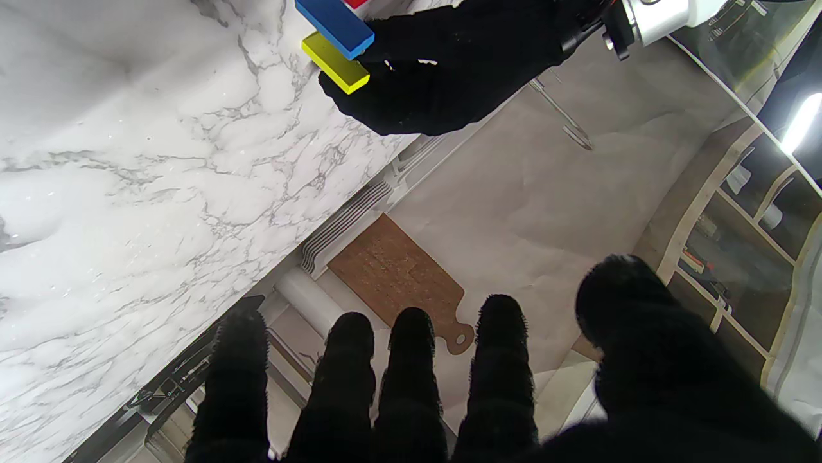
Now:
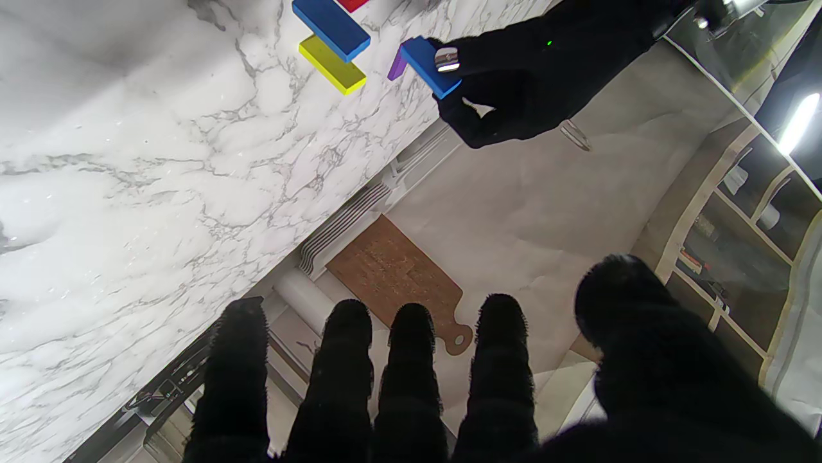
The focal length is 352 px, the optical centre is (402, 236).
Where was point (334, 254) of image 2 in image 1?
[336, 253]
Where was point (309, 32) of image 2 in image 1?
[312, 29]
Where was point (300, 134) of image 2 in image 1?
[302, 132]
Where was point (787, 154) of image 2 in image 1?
[790, 154]
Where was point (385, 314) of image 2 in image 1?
[386, 312]
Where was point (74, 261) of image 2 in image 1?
[75, 259]
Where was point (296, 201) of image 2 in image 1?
[298, 200]
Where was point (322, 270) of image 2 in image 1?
[324, 269]
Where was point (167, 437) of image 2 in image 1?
[169, 435]
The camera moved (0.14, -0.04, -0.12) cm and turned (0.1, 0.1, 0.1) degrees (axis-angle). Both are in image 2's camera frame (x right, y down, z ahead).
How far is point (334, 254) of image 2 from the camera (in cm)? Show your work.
In image 1: (336, 253)
Lens distortion: small
With the camera's turn undone = (336, 253) rotated by (-0.1, -0.1, -0.1) degrees = (335, 254)
Shift in x = 335 - 334 = 1 px, too small to triangulate
Depth ≈ 72.2 cm
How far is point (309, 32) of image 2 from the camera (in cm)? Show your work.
In image 1: (312, 29)
Lens distortion: small
With the camera's turn undone = (312, 29) rotated by (-0.1, -0.1, -0.1) degrees = (311, 30)
Shift in x = 311 - 309 = 2 px, too small to triangulate
Depth ≈ 22.2 cm
